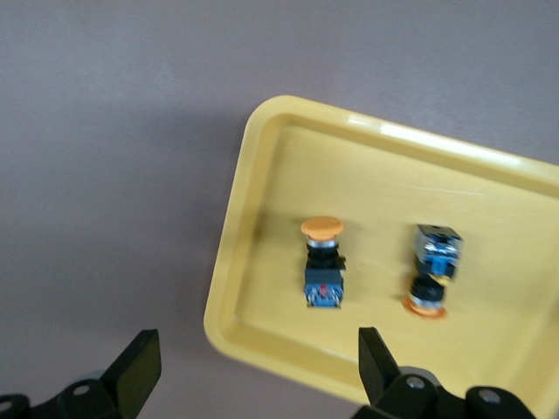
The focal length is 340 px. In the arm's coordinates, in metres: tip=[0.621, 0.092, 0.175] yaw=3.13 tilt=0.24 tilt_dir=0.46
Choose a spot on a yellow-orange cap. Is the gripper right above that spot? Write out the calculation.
Yellow-orange cap: pixel (323, 229)
Going straight down, the gripper lands at: (306, 232)
Offset right in the image: about 0.019 m
Offset up in the image: about 0.012 m
Image right, in the arm's axes = (cos(yaw), sin(yaw)) = (cos(3.13), sin(3.13)) = (-1.000, 0.012)
Image up, in the arm's axes = (-sin(yaw), cos(yaw)) = (-0.012, -1.000)
Move = offset right * image right + offset up * image up = 0.019 * (-1.000, 0.012) + 0.012 * (-0.012, -1.000) = (-0.019, -0.012) m
New position = tip + move = (0.621, 0.092) + (-0.019, -0.012) = (0.602, 0.080) m
Length of the move = sqrt((-0.019)^2 + (-0.012)^2) = 0.022 m
Lined up (within 0.02 m)? 0.022 >= 0.02, so no
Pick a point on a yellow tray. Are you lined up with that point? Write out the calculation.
Yellow tray: pixel (315, 159)
Going straight down, the gripper lands at: (306, 232)
Offset right in the image: about 0.008 m
Offset up in the image: about 0.071 m
Image right, in the arm's axes = (cos(yaw), sin(yaw)) = (cos(3.13), sin(3.13)) = (-1.000, 0.012)
Image up, in the arm's axes = (-sin(yaw), cos(yaw)) = (-0.012, -1.000)
Move = offset right * image right + offset up * image up = 0.008 * (-1.000, 0.012) + 0.071 * (-0.012, -1.000) = (-0.009, -0.071) m
New position = tip + move = (0.621, 0.092) + (-0.009, -0.071) = (0.612, 0.021) m
Length of the move = sqrt((-0.009)^2 + (-0.071)^2) = 0.072 m
Lined up (within 0.02 m)? 0.072 >= 0.02, so no
